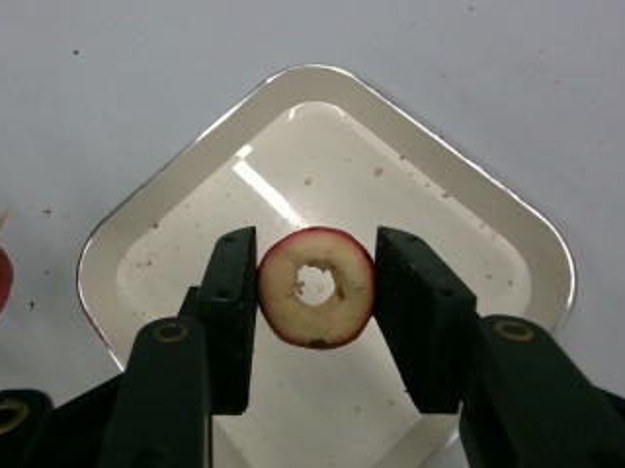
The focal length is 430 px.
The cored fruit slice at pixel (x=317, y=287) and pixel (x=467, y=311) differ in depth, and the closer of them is pixel (x=467, y=311).
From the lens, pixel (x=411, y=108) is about 0.20 m away.
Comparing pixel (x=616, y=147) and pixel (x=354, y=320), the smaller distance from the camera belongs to pixel (x=354, y=320).
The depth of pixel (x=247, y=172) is 0.19 m.
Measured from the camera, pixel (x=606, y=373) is 0.16 m away.
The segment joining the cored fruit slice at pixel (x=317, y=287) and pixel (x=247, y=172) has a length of 0.06 m.
